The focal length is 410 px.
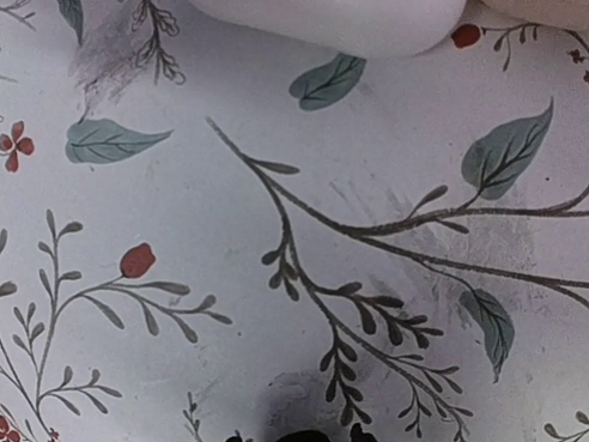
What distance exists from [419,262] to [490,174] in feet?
0.090

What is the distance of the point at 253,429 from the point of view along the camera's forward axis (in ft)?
0.329

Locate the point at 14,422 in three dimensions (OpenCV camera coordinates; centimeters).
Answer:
(-10.1, 7.1, 11.0)

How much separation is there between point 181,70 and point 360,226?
0.059 metres

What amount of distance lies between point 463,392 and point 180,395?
0.076 metres

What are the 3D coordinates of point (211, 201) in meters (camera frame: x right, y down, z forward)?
(-0.020, -0.005, 0.097)

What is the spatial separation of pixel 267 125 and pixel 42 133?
6.6 cm

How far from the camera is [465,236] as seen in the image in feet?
0.299

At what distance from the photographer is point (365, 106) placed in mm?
91

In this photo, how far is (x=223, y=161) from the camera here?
96 millimetres

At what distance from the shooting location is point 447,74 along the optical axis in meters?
0.089

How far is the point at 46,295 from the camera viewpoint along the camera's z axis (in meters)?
0.104

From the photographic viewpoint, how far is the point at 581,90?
8.5 cm

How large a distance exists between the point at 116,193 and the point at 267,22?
57mm

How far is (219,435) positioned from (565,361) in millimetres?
99

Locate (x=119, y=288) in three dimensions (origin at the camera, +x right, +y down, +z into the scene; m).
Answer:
(-0.047, 0.017, 0.101)

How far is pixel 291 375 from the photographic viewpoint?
98mm

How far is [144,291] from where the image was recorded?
0.329 feet
